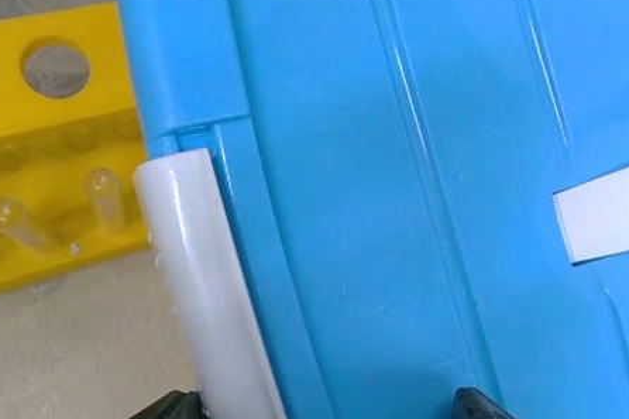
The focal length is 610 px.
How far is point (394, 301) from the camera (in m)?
0.15
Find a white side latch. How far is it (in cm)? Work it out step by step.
Location: (172, 178)
Opposite edges: (190, 347), (257, 327)
Apparent span = √((257 - 190)² + (347 - 327)²) = 70 px
Actual span ≈ 1.4 cm
Distance = focal length · actual span / apparent span = 610 · 1.4 / 70 = 12.2 cm
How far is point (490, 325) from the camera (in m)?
0.15
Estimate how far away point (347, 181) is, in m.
0.14
